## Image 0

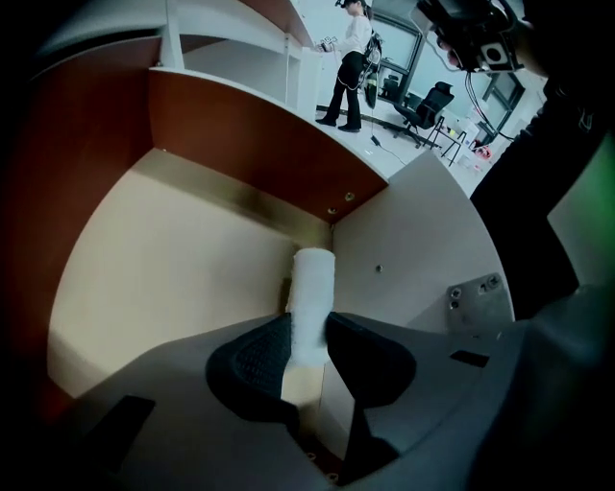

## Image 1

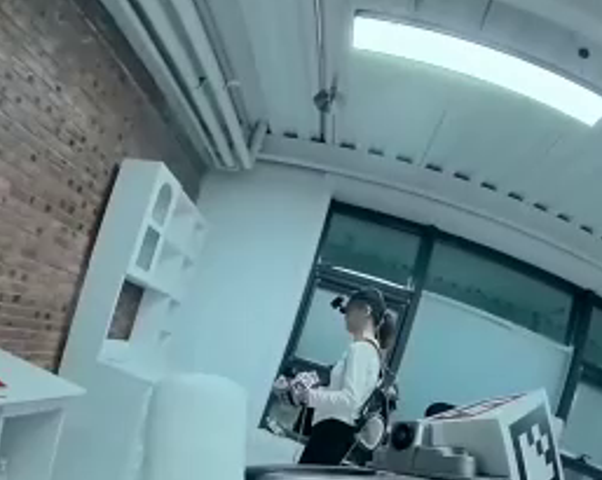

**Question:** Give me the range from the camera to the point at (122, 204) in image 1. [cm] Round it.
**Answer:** 204 cm

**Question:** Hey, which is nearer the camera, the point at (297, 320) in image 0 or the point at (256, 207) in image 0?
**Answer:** The point at (297, 320) in image 0

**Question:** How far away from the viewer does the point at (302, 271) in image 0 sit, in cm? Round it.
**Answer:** 11 cm

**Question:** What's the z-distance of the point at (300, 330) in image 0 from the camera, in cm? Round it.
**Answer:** 10 cm

